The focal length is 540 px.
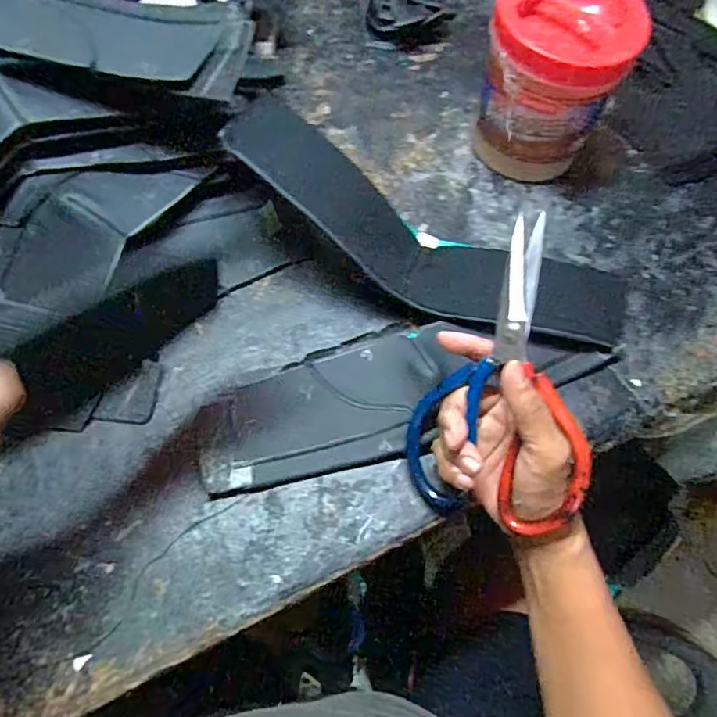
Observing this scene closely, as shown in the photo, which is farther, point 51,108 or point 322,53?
point 322,53

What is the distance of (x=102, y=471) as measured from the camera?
379 millimetres

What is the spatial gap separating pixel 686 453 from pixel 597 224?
732 millimetres

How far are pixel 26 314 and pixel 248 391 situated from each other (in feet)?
0.545

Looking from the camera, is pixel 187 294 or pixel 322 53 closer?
pixel 187 294

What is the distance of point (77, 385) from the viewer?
0.389m

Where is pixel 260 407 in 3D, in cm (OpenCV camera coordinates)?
(-6.9, 3.5, 39.1)

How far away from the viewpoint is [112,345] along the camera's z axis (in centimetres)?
40.1

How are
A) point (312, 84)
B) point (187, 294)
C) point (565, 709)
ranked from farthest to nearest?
point (312, 84), point (187, 294), point (565, 709)

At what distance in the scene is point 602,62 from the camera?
1.335 feet

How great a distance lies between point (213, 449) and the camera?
14.76 inches

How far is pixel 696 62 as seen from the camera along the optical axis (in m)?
0.606

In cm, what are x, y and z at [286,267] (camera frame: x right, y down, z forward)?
(-6.0, -7.7, 46.1)

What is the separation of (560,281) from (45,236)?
15.40 inches

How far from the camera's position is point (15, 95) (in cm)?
36.3

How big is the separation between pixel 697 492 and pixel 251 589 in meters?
1.122

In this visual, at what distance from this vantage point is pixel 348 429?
15.35 inches

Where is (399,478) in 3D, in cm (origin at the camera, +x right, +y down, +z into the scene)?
(2.9, 8.4, 38.2)

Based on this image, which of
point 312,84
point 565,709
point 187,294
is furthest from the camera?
point 312,84

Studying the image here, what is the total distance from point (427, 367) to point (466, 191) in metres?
0.210

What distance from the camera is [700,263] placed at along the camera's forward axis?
1.591ft

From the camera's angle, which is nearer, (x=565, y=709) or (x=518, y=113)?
(x=565, y=709)

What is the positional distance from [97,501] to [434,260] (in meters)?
0.310
